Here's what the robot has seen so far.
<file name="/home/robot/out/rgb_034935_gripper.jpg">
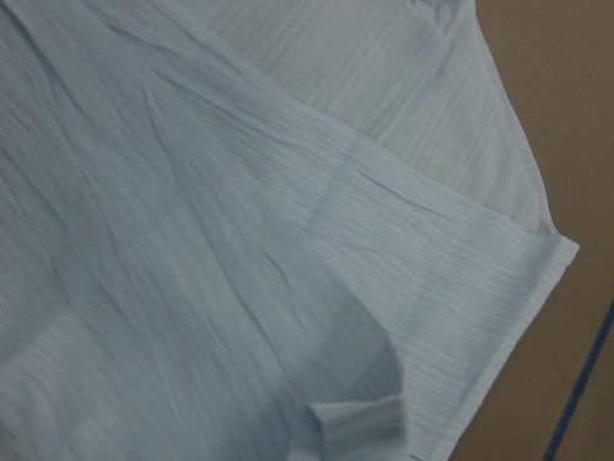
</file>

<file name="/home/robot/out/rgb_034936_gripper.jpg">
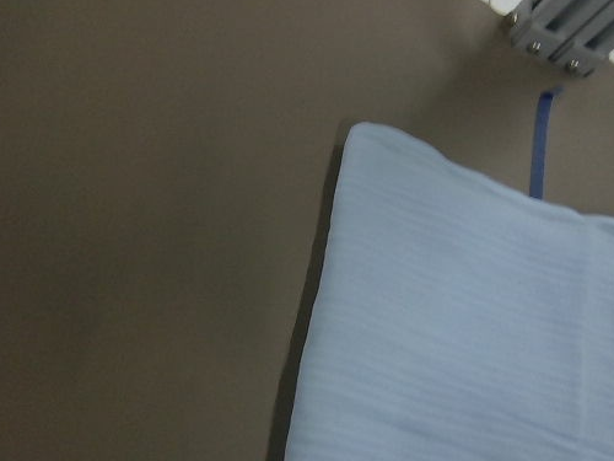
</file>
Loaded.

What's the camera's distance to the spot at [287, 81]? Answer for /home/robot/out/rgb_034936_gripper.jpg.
33.6 cm, roughly.
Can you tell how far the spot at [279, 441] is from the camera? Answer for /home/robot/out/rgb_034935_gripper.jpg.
It's roughly 25.9 cm from the lens.
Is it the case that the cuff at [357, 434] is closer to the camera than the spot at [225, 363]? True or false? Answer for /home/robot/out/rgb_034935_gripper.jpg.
true
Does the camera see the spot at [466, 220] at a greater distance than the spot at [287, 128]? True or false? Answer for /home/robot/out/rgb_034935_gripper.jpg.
true
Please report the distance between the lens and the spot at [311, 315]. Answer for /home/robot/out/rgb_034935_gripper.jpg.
27.4 cm.
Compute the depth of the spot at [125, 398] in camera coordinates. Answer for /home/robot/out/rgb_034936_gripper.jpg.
Estimated at 24.9 cm.
